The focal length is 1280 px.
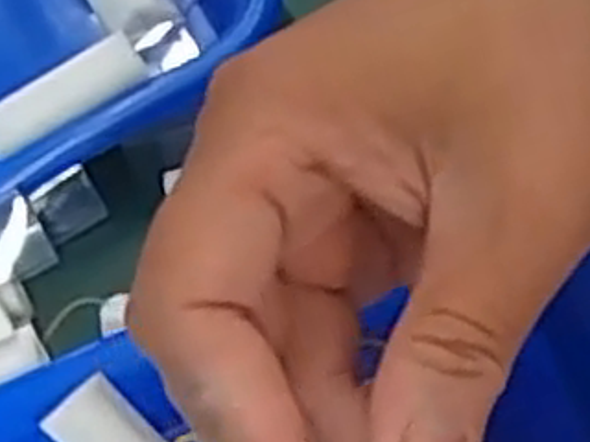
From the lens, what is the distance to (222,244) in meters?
0.20

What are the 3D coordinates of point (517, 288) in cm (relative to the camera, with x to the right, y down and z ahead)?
(3.5, 1.1, 20.1)

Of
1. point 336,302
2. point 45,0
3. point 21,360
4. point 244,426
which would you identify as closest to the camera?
point 244,426

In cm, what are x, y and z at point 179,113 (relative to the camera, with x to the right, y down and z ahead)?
(-3.0, -2.8, 34.1)

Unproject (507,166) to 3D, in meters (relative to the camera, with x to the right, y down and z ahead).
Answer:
(0.034, -0.009, 0.200)

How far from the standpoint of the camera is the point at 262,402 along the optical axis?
197 millimetres

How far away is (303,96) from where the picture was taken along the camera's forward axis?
20.3cm

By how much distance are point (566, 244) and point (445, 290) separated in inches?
0.83

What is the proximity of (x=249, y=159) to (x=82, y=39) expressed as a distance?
239mm

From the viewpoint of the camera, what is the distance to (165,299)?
0.20 meters

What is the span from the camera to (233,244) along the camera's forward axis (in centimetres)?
20.0

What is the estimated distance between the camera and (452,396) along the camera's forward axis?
0.658 ft

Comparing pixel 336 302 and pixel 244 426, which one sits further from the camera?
pixel 336 302

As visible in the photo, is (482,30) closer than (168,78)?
Yes

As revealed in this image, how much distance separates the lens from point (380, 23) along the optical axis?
8.30 inches

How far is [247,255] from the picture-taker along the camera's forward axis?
0.660ft

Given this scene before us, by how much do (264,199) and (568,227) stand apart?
1.94 inches

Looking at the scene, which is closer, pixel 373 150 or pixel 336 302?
pixel 373 150

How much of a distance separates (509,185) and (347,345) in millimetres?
49

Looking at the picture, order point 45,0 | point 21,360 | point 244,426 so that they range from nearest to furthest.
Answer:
point 244,426
point 21,360
point 45,0

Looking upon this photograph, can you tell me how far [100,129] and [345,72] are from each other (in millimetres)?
144

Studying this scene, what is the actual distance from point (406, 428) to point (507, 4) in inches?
2.76

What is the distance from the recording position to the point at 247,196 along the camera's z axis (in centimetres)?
20.1
